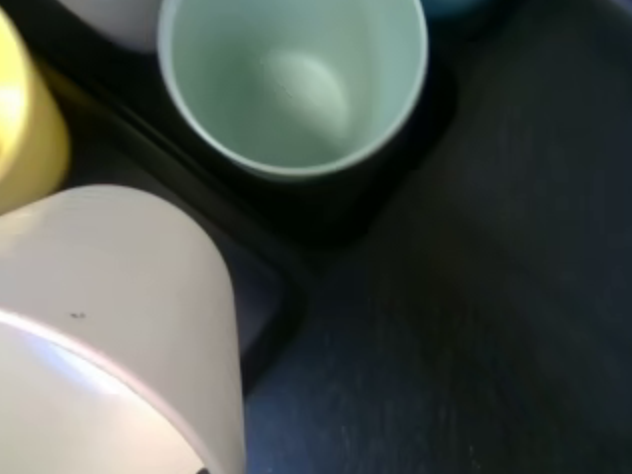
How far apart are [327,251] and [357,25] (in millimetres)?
88

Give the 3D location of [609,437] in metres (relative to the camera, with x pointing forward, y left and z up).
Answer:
(0.279, -0.119, -0.083)

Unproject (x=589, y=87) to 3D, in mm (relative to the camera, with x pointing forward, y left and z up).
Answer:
(285, -110, 60)

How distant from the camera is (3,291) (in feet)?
0.236

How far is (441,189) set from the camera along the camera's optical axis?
0.279 metres

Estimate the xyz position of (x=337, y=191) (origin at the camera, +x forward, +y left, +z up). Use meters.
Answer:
(0.275, -0.008, 0.019)

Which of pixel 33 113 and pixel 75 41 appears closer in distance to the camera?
pixel 33 113

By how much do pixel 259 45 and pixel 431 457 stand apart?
17.9cm

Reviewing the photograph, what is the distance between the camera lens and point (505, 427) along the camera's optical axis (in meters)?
0.275

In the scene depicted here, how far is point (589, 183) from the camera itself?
0.284 meters

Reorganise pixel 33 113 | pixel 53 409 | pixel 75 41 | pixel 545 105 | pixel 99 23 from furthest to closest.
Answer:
pixel 545 105 → pixel 75 41 → pixel 99 23 → pixel 33 113 → pixel 53 409

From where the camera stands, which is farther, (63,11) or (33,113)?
(63,11)

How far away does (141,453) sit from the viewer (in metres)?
0.126

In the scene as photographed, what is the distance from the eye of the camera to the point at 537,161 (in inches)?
11.12

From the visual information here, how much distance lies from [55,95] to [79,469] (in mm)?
187

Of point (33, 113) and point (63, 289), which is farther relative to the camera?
point (33, 113)

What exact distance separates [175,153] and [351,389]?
12.1 cm

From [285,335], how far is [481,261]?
0.282 feet

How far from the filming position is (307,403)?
26.8 centimetres

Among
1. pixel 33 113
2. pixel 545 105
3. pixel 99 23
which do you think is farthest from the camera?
pixel 545 105

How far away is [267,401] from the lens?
266 millimetres

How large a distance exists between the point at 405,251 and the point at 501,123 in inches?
2.57

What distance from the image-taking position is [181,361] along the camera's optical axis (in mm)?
83
